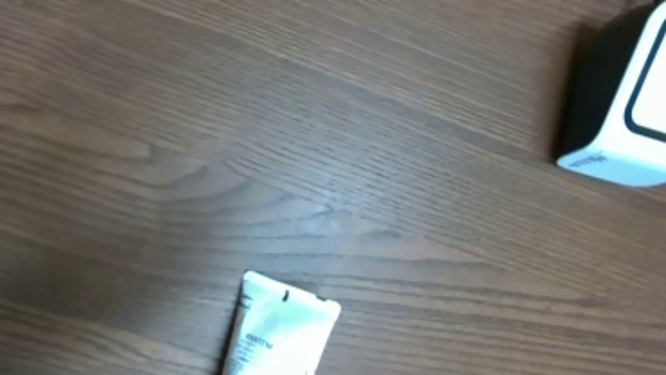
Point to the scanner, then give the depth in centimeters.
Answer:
(659, 92), 40.5 centimeters

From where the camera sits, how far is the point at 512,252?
453 mm

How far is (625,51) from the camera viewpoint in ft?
1.334

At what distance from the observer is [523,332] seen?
17.80 inches

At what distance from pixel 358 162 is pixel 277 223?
0.240 ft

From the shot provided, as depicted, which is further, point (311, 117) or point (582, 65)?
point (582, 65)

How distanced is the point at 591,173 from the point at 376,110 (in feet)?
0.587

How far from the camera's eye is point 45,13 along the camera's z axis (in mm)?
372

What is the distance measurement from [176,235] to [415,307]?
18.0cm

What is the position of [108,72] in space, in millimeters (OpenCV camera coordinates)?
(-148, -75, 380)

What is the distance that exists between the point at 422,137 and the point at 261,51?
13.3 cm

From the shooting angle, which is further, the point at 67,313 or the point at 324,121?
the point at 324,121

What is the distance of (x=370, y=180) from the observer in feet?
1.392

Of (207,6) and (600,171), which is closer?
(207,6)

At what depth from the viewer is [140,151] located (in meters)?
0.383

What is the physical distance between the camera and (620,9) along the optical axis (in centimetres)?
48.6

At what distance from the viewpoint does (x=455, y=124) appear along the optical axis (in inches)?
17.48

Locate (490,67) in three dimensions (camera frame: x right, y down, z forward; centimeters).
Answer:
(12.0, -9.1, 45.4)
